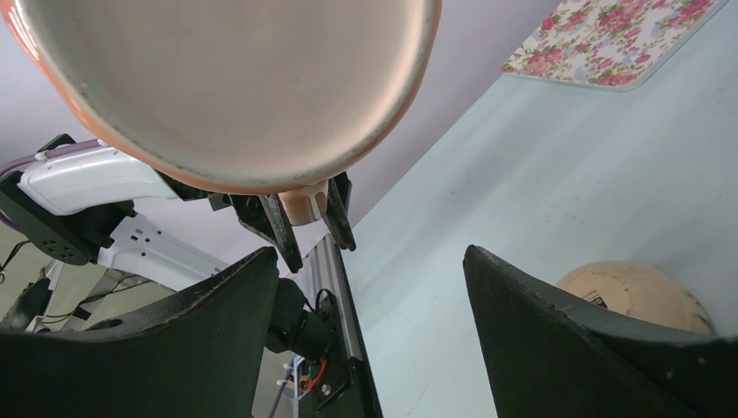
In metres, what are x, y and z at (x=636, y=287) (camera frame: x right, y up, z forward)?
(0.166, -0.048, 0.233)

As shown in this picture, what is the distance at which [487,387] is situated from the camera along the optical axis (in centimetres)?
36.1

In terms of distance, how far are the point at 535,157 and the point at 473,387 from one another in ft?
1.007

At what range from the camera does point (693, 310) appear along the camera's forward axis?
0.736ft

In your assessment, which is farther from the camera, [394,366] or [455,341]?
[394,366]

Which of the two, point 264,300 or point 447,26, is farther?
point 447,26

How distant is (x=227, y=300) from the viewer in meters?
0.097

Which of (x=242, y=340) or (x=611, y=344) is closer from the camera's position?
(x=611, y=344)

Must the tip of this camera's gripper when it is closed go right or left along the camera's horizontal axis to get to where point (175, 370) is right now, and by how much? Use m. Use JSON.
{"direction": "left", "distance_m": 0.038}

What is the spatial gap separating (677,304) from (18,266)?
1.020 m

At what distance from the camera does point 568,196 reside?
16.76 inches

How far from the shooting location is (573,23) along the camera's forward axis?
0.626 metres

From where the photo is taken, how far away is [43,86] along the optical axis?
621 millimetres

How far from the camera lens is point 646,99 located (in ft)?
1.398

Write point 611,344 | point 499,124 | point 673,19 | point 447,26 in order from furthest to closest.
point 447,26
point 499,124
point 673,19
point 611,344

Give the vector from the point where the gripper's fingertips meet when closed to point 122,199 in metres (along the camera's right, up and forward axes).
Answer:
(-0.242, 0.028, 0.211)

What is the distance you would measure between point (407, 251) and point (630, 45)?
1.363ft

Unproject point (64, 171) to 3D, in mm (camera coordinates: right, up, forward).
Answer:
(-289, 37, 348)

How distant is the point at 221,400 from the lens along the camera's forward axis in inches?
3.68

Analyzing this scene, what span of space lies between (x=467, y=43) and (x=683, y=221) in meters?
0.541

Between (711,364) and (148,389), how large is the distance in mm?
83

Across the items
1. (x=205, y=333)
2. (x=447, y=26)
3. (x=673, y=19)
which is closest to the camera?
(x=205, y=333)

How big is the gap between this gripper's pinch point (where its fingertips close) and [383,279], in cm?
45.7

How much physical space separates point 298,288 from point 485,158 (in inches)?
13.79

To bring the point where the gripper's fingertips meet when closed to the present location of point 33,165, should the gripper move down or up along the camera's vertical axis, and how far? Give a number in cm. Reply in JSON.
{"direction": "up", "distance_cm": 6.2}

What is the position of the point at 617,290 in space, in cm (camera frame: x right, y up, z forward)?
(15.8, -5.1, 23.8)

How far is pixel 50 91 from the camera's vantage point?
0.626 metres
